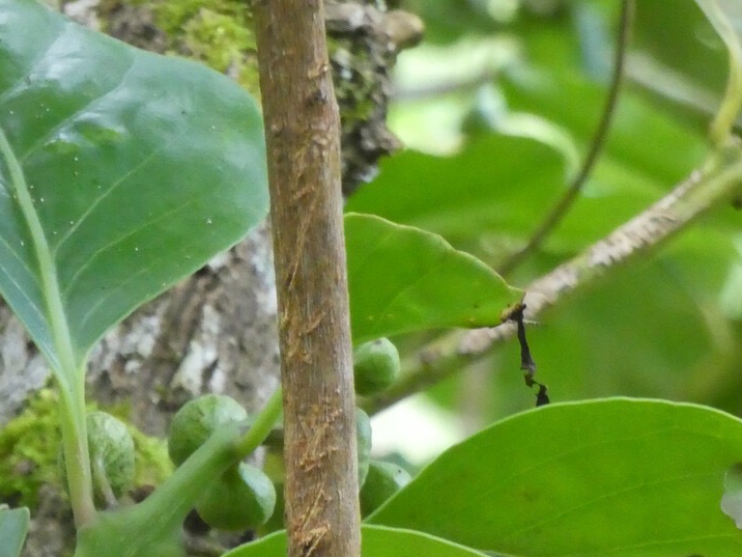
Input: Where along the depth axis is the round green fruit located at (238,499), counting from the camera?
Output: 0.467 m
Input: Checking: how far is the spot at (591,500) from my camera right now?
Output: 0.462 m
Input: Could you estimate how far the spot at (309,544) is from the camera?
Output: 0.387 m
Input: Please verify whether the lens is less than 0.38 m from the spot at (23,419).
Output: no
Input: does the spot at (150,26) exceed 0.3 m in distance from the camera
Output: yes
Input: Let me check the distance from the spot at (591,500) to the round green fruit located at (238,499).
Output: 0.075 m
Input: How far would I have to move to get from the spot at (23,419) to the spot at (309,544) in a straight line?
Output: 0.188 m
